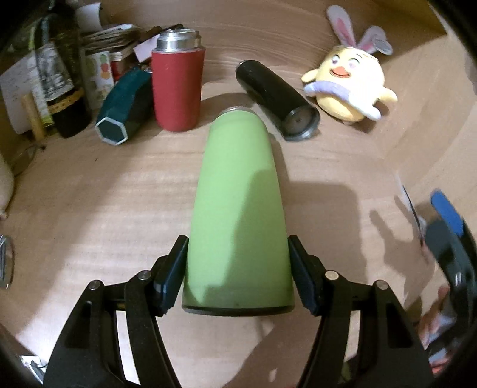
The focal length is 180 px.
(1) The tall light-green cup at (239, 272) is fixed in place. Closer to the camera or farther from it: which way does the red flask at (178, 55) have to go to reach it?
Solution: closer
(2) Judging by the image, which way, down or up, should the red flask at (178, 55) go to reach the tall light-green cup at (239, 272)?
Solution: down
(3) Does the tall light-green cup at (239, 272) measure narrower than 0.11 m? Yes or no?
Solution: yes
